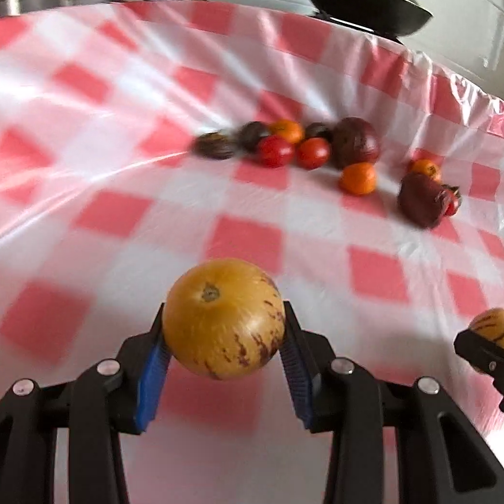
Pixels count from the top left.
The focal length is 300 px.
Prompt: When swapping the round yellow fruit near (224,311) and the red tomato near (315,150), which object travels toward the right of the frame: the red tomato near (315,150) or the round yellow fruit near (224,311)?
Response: The round yellow fruit

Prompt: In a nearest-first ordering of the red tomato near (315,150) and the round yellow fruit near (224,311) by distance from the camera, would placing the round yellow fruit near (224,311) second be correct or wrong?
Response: Wrong

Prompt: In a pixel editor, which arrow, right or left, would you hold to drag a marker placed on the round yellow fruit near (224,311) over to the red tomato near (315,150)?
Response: Right

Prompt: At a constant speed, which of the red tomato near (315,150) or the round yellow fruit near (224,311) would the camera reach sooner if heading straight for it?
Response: The round yellow fruit

